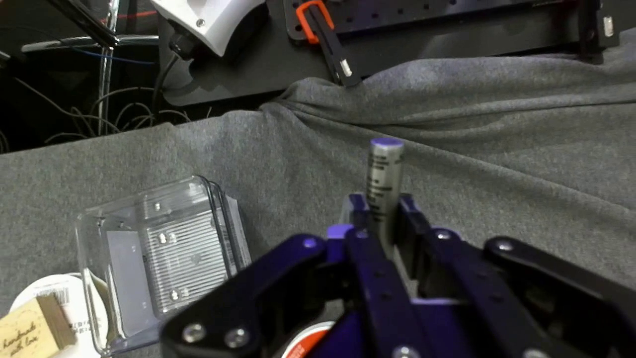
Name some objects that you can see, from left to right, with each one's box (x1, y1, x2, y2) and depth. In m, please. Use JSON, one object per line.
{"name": "gray cloth", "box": [0, 30, 636, 312], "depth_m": 0.339}
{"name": "white round lid", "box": [10, 274, 108, 358], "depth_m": 0.331}
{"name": "clear plastic container", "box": [75, 176, 250, 356], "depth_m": 0.325}

